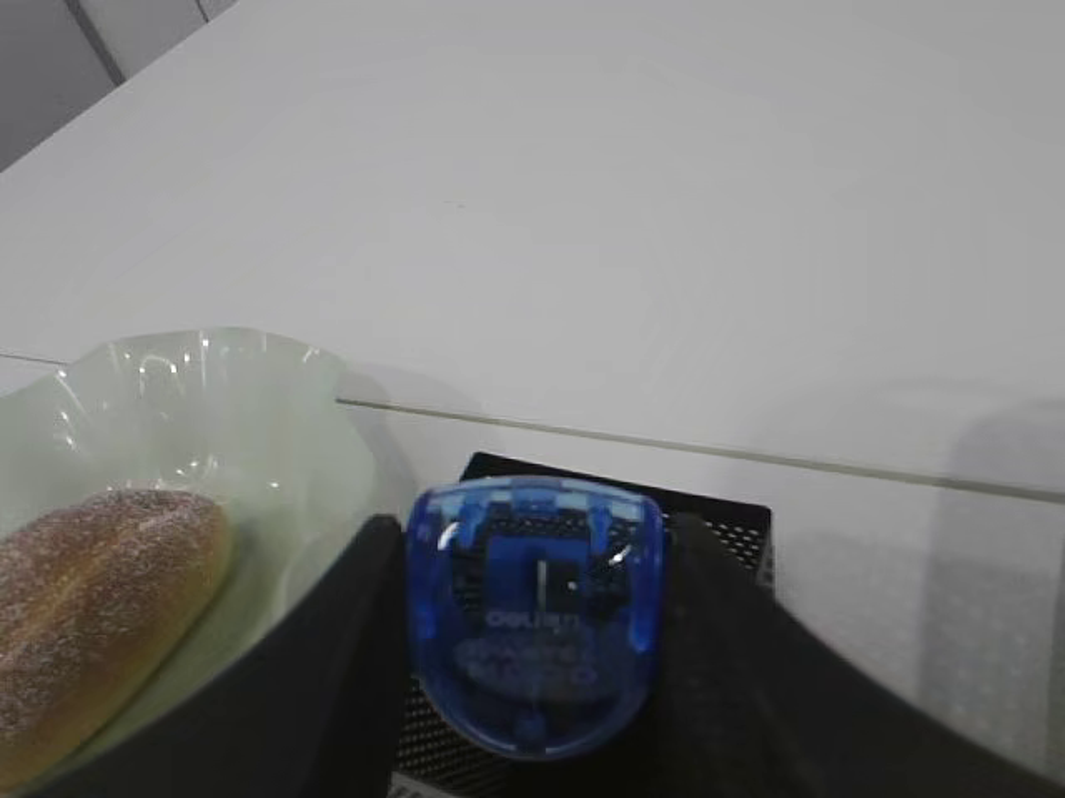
Before the grasp: does the blue translucent pencil sharpener at (534, 572) fit within a 0.6 in grip aperture? (yes/no)
no
At what distance from the camera does the bread at (108, 577) appear? Tell me briefly.
Looks like 10.4 in.
